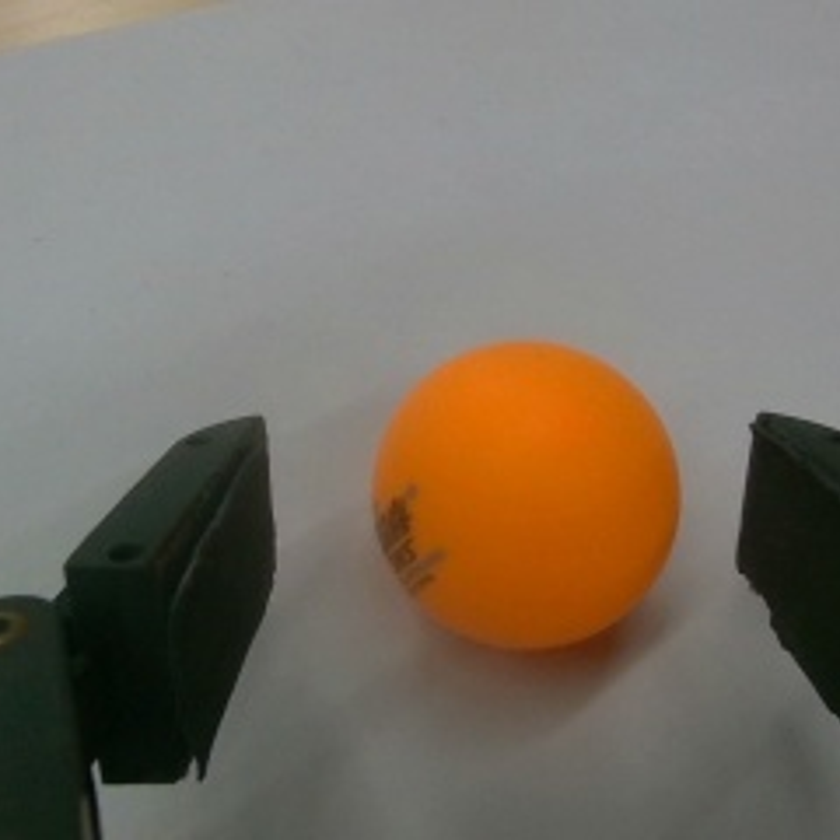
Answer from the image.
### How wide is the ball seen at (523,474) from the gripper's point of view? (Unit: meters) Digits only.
0.037

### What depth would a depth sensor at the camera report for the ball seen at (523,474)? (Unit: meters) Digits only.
0.086

